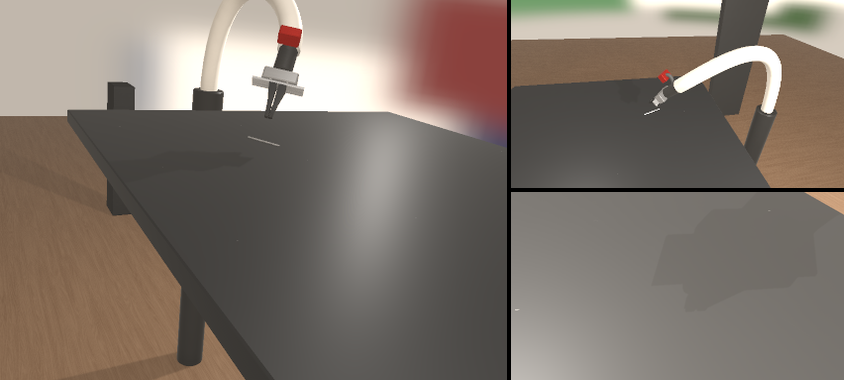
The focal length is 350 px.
| the spot at (831, 252) depth | 0.343 m |
| the spot at (642, 354) z-depth | 0.229 m |
| distance the spot at (579, 239) to the spot at (831, 252) | 0.235 m |
| the spot at (693, 200) farther than the spot at (579, 239) by | 0.075 m |
| 3D dist the spot at (712, 223) to the spot at (693, 200) | 0.043 m |
